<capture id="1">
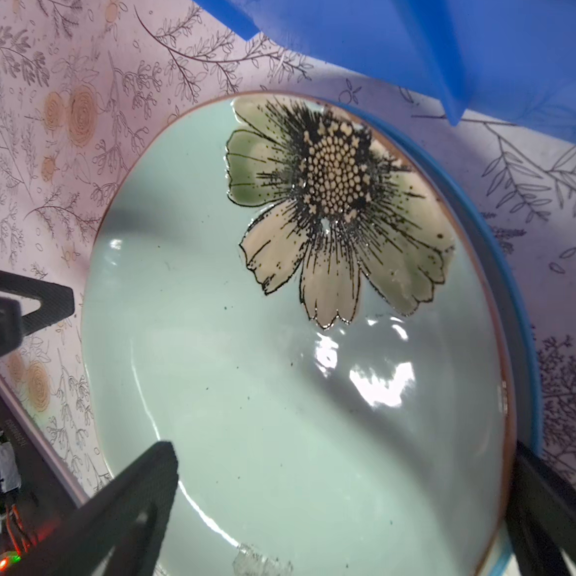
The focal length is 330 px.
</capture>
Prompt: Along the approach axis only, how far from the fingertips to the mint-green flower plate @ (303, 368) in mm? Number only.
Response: 43

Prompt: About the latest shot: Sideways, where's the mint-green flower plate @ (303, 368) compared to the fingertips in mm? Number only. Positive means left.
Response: 12

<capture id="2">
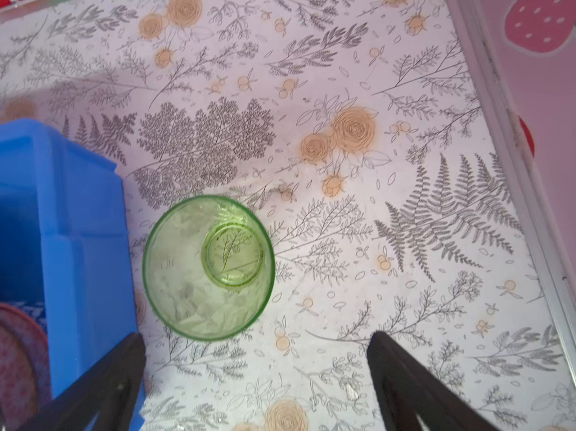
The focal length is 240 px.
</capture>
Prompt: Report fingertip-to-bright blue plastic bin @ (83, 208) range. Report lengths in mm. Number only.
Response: 167

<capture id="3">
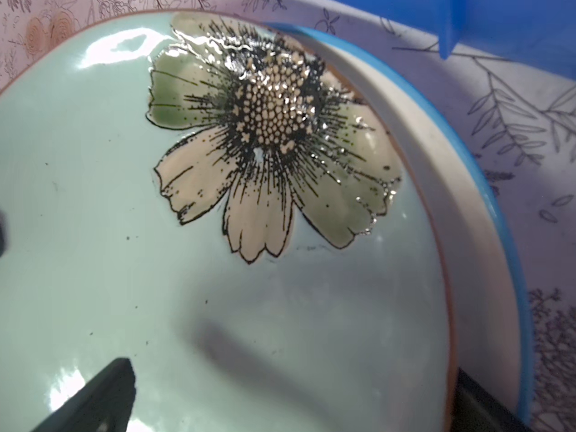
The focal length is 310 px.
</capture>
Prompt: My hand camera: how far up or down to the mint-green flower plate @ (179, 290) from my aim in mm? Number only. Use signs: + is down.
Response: -3

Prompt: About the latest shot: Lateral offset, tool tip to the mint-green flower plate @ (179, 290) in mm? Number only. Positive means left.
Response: 39

